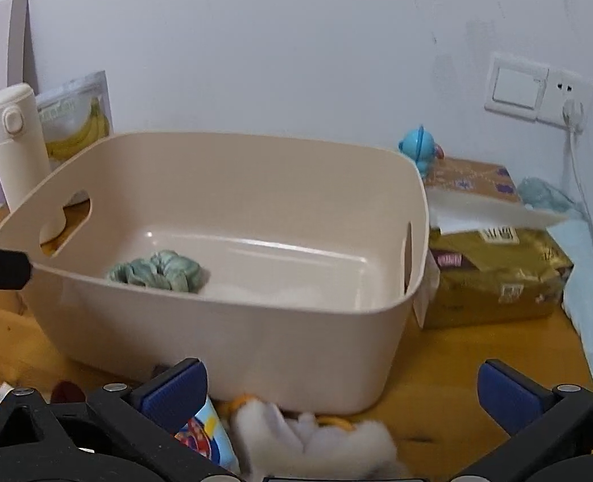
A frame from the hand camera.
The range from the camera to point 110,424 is 2.9 in.
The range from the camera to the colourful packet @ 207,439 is 8.2 in.
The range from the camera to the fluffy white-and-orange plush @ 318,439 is 8.6 in.
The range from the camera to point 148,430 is 2.9 in.
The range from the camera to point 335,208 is 15.2 in.
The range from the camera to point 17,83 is 24.0 in.
